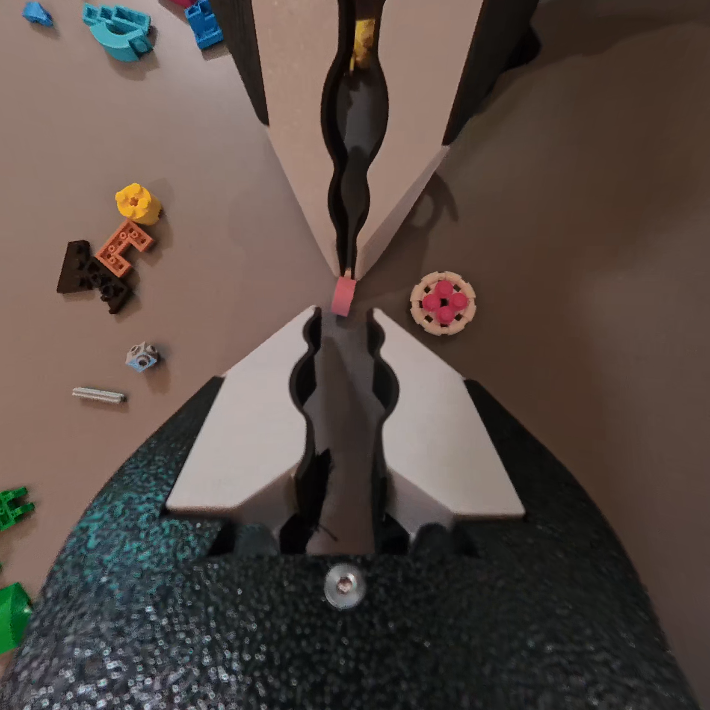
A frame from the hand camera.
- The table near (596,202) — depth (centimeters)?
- 16.1 cm or so.
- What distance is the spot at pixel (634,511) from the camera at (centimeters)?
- Depth: 15.8 cm.
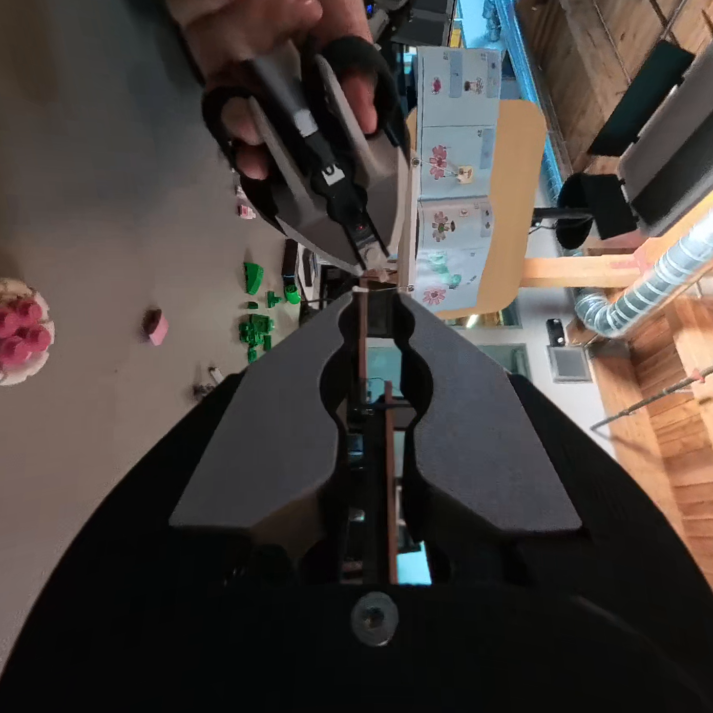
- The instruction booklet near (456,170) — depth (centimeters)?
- 59.1 cm or so.
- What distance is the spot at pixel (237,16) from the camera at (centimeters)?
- Depth: 15.8 cm.
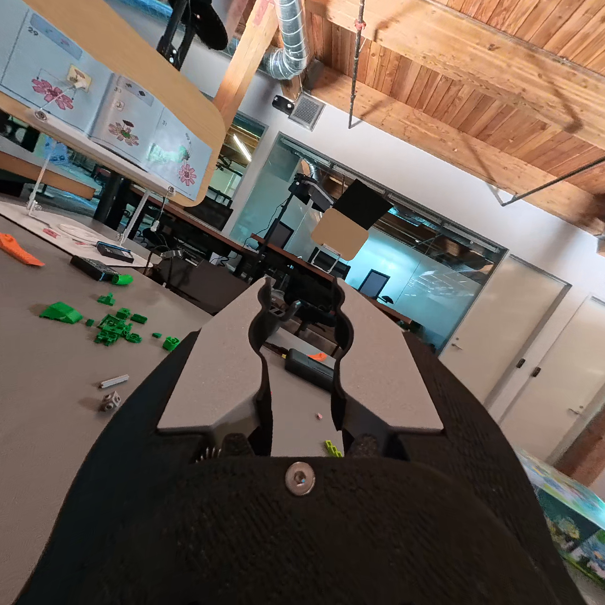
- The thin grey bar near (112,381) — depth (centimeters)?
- 20.8 cm or so.
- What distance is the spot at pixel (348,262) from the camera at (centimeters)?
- Depth: 393.4 cm.
